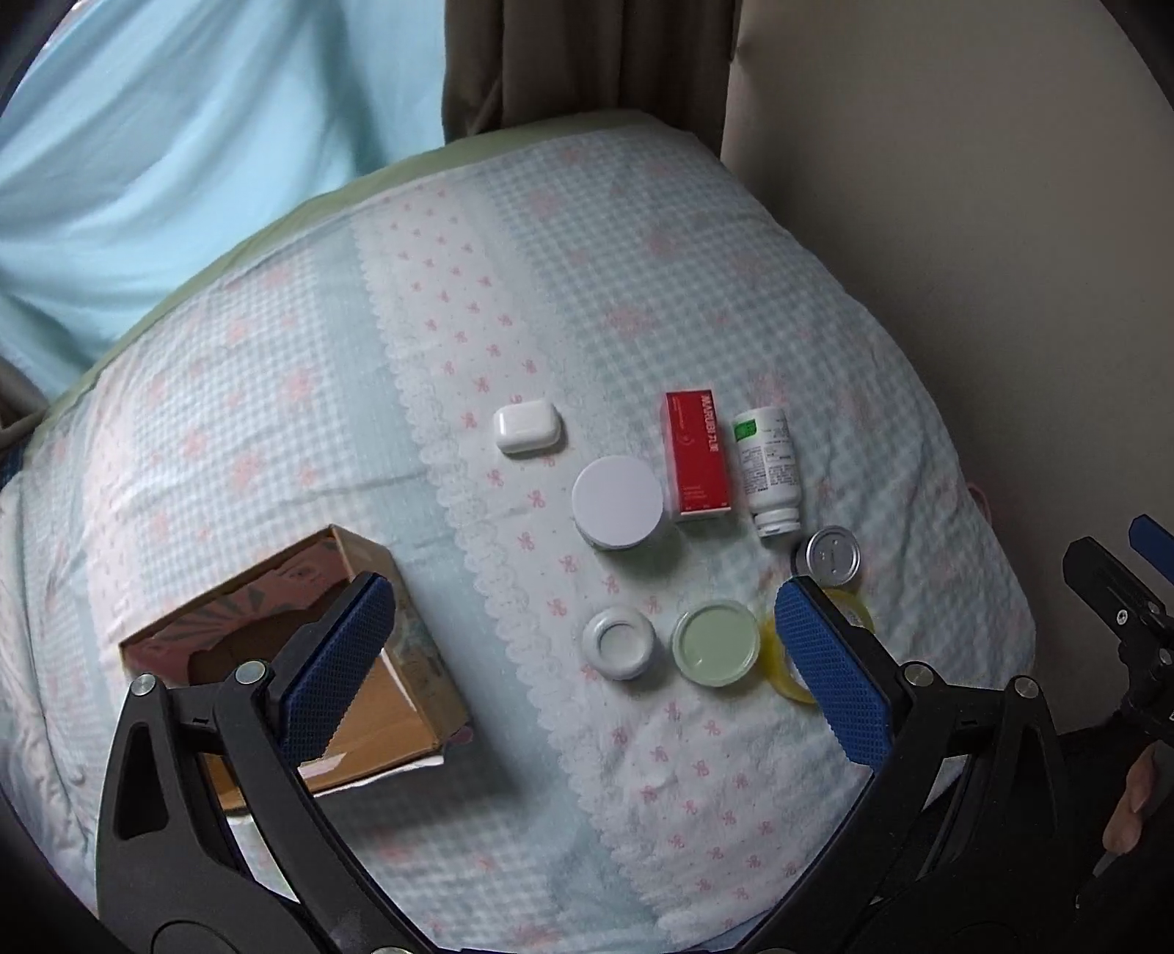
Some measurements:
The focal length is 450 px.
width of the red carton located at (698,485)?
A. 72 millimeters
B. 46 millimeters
B
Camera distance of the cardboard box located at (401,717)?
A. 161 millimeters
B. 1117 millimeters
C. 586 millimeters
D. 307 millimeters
D
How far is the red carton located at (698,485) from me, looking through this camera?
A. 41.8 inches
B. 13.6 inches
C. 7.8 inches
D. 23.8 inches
B
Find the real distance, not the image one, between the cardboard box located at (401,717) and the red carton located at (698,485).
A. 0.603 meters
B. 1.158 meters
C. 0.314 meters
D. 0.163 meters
C
